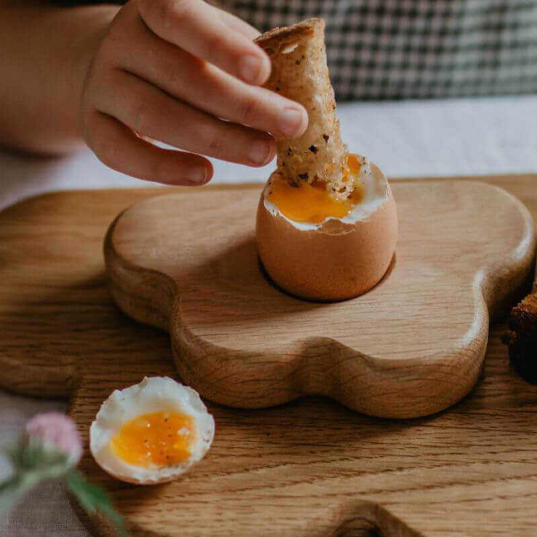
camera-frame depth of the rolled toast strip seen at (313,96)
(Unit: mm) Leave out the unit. 378
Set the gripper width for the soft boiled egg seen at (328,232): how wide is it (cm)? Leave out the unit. 4.5
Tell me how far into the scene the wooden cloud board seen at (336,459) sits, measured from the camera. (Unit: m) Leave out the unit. 0.372
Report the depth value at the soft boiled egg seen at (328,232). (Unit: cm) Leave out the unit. 37.9
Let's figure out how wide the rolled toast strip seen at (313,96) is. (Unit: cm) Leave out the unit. 2.1
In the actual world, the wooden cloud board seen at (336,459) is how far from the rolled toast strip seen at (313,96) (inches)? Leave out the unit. 4.4
